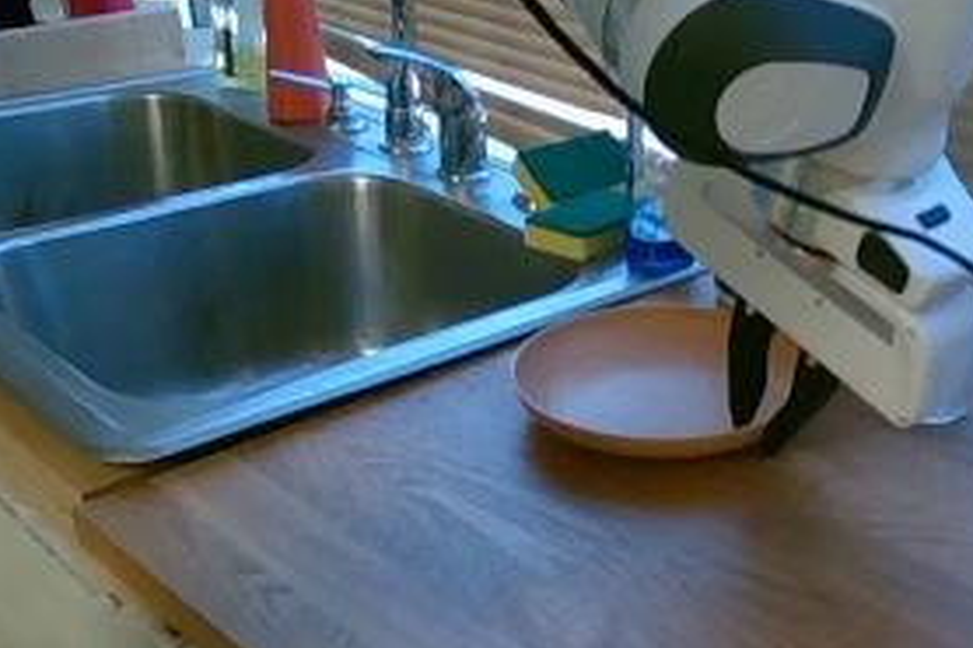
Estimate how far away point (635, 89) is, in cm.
56.9
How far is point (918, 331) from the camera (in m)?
0.66
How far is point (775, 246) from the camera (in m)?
0.72
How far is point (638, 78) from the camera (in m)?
0.56
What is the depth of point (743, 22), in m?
0.54
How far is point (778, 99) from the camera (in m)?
0.56
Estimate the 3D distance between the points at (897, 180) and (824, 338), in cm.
10.6
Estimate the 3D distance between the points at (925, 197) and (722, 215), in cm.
12.7
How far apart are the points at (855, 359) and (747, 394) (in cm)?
11.0
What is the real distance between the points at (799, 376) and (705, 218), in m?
0.10
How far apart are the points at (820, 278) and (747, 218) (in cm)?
5.6
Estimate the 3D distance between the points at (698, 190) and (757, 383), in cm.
12.0
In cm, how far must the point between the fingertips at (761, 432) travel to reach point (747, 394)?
2.9
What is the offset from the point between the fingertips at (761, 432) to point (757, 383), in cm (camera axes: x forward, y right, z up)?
-1.8, -0.3, 2.8
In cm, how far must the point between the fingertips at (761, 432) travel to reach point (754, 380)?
3.8
